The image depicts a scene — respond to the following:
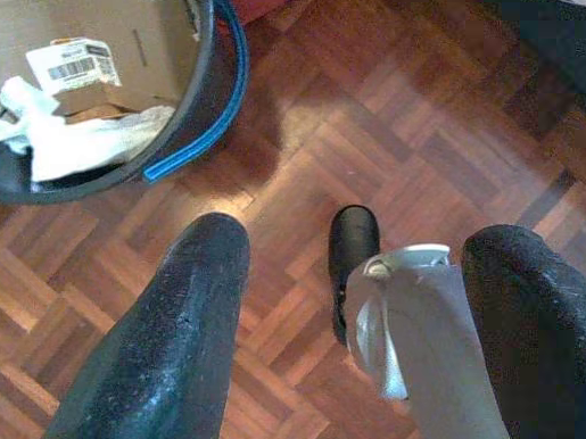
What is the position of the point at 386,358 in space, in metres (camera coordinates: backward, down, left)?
(-0.302, 0.093, -0.062)

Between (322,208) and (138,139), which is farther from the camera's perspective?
(322,208)

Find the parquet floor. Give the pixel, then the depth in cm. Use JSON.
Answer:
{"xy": [411, 118], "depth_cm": 63.2}

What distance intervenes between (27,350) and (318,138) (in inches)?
20.47

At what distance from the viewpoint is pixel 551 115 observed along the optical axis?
61.7 cm

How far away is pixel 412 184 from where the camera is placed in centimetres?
63.4

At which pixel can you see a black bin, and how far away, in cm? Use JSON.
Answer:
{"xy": [93, 74], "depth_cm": 54.4}

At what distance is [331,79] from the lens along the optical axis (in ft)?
2.093

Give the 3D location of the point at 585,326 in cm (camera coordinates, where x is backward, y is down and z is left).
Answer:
(-6.2, 1.5, -4.2)

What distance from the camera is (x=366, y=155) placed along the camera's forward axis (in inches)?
25.12

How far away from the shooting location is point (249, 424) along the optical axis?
664mm

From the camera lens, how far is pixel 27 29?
0.489 m

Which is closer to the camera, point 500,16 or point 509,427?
point 509,427

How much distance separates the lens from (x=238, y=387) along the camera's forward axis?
663mm

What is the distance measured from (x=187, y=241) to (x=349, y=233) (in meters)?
0.532

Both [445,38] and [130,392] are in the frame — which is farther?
[445,38]

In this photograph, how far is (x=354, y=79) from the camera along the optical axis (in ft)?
2.086

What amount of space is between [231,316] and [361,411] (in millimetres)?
625

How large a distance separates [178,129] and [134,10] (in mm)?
158
